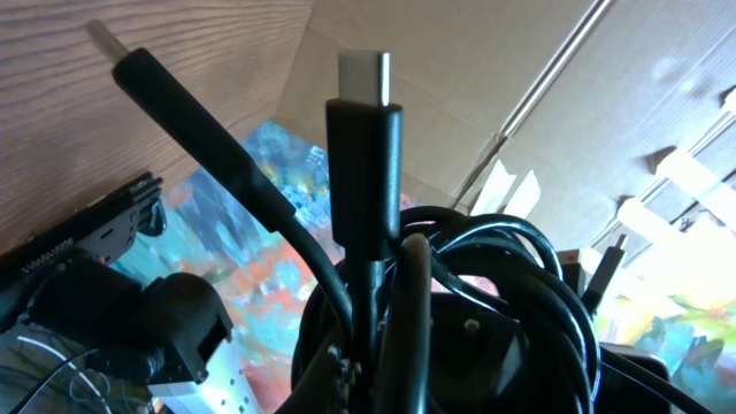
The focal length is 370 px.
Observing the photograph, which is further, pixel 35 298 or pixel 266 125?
pixel 266 125

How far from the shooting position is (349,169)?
0.275 ft

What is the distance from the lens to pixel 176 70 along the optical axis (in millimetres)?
382

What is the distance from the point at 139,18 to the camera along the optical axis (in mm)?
299

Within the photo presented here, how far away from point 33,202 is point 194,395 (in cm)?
19.8

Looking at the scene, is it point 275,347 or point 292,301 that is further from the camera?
point 275,347

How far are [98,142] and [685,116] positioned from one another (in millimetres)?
871

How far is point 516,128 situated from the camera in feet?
2.367

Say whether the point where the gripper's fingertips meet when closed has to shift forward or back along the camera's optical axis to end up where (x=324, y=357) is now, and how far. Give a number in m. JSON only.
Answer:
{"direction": "back", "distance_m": 0.023}

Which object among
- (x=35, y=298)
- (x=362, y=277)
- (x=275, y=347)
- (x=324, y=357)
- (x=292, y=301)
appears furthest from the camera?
(x=275, y=347)

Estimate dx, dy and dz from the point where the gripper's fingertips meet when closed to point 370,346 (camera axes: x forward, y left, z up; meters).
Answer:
(0.001, -0.001, -0.002)

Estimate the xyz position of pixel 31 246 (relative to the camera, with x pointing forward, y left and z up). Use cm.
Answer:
(30.3, 27.6, -3.2)

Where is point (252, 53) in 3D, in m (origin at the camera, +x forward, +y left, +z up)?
(0.535, 0.168, 0.222)

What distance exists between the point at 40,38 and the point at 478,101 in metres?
0.641

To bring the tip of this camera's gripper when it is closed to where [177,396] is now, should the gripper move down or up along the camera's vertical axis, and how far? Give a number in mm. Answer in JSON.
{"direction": "down", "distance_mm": 117}

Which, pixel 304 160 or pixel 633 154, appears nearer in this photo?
pixel 633 154

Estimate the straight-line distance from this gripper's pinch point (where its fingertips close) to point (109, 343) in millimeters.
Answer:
272

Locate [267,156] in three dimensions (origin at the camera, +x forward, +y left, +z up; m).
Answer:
(0.878, 0.239, 0.119)

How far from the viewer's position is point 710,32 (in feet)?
1.935

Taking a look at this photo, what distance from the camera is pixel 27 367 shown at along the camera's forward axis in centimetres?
115.7

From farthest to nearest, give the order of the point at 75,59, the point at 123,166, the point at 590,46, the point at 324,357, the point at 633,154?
1. the point at 633,154
2. the point at 590,46
3. the point at 123,166
4. the point at 75,59
5. the point at 324,357

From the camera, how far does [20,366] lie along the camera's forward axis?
1.161 metres

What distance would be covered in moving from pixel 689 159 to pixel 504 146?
1.095 ft

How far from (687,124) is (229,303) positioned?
1210 millimetres

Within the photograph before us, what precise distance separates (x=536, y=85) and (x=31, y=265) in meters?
0.738

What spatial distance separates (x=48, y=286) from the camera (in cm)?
29.1

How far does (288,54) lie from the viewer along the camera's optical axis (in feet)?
2.245
